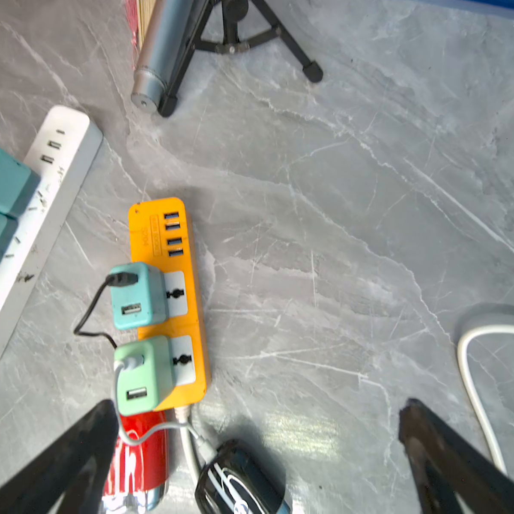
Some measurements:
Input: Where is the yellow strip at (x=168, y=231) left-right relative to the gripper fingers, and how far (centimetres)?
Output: left 8.0
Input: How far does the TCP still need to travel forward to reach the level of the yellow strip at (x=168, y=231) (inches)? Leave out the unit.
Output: 6.5
